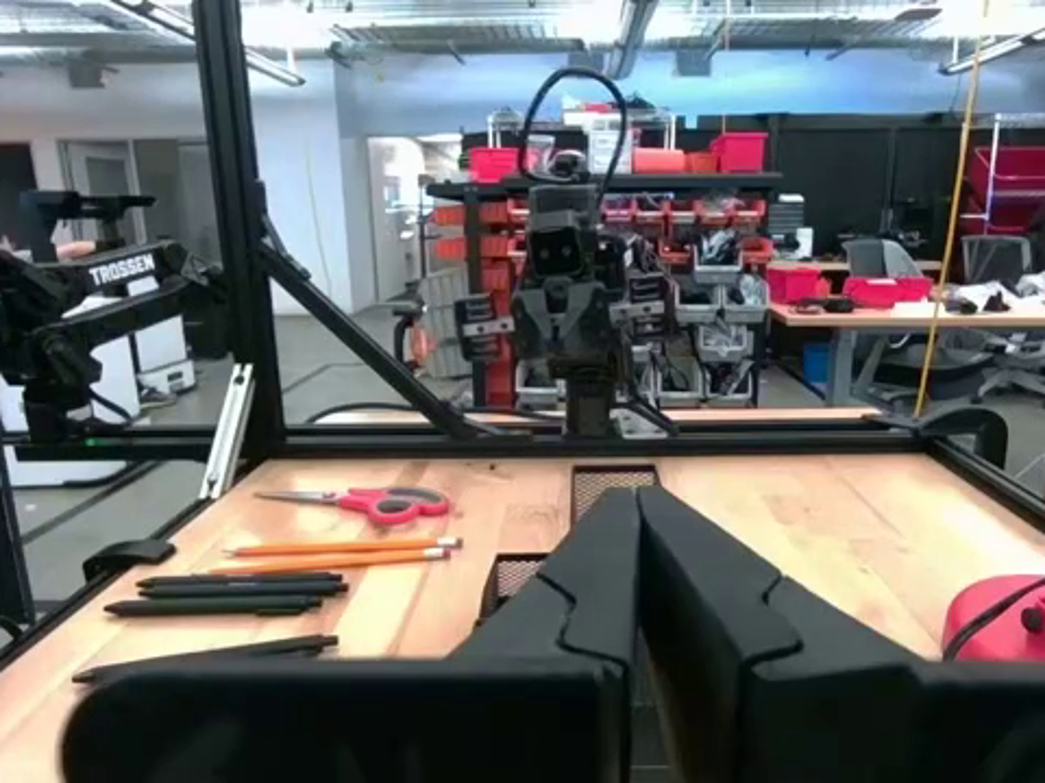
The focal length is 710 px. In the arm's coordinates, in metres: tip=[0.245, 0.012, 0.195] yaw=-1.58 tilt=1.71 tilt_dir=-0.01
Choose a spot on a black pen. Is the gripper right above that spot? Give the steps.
Black pen: pixel (271, 605)
Going straight down, the gripper lands: below the image
Gap right in the image ≈ -0.212 m
Gap up in the image ≈ 0.323 m
Image right, in the arm's axes = (cos(yaw), sin(yaw)) = (cos(-1.58), sin(-1.58)) = (-0.009, -1.000)
Image up, in the arm's axes = (-sin(yaw), cos(yaw)) = (1.000, -0.009)
Move = gap right × image right + gap up × image up = -0.212 × (-0.009, -1.000) + 0.323 × (1.000, -0.009) = (0.325, 0.209) m
Target = tip + move = (0.245, 0.012) + (0.325, 0.209) = (0.570, 0.221) m
Distance to move = √(0.325² + 0.209²) = 0.386 m
Lined up (within 0.02 m)? 0.386 ≥ 0.02, so no
